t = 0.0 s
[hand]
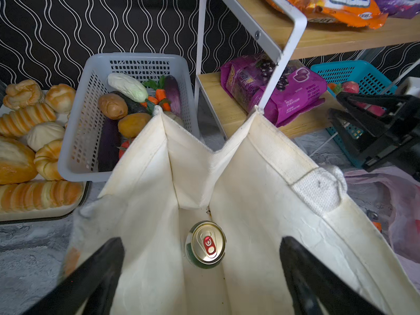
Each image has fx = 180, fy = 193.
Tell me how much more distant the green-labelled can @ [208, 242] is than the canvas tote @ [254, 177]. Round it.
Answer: 0.06 meters
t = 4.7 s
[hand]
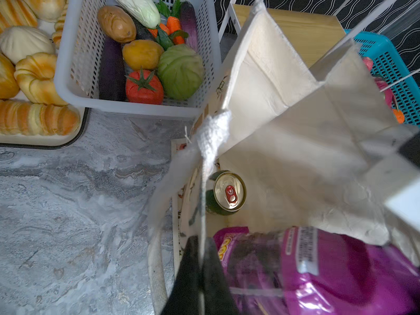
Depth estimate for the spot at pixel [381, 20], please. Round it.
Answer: 0.61 meters
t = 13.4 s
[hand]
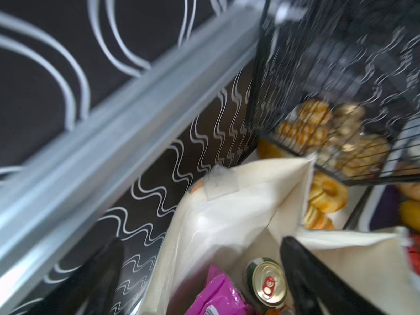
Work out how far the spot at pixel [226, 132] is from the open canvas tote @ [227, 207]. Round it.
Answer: 0.12 meters
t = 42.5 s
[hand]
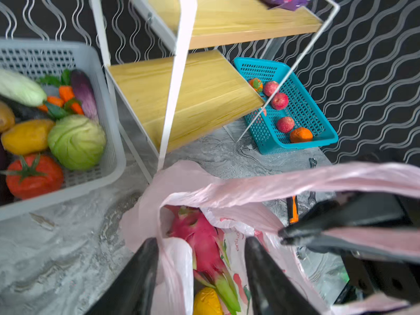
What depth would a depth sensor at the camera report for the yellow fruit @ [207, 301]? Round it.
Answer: 0.30 meters
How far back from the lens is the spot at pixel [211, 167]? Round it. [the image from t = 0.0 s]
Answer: 0.18 meters
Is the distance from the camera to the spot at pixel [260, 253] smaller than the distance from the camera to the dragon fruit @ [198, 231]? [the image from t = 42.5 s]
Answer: yep
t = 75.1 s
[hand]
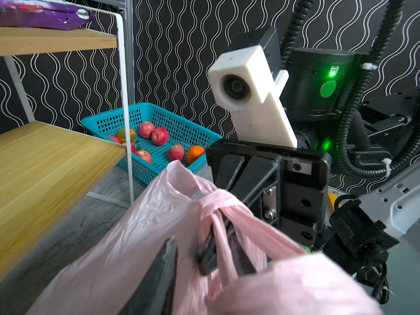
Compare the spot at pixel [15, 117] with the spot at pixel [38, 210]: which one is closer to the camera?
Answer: the spot at pixel [38, 210]
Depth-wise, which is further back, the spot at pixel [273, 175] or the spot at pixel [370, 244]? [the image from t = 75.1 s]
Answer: the spot at pixel [370, 244]
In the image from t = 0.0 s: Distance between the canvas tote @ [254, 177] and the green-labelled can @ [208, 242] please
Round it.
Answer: 0.13 meters
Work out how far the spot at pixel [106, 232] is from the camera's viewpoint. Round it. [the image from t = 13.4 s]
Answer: 0.16 meters
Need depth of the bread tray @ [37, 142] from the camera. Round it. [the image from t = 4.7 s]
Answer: 0.29 meters
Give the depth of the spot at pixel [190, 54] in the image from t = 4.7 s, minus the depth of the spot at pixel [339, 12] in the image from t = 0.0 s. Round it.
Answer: 0.16 meters
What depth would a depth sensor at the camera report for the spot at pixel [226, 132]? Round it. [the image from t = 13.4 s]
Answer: 0.29 meters
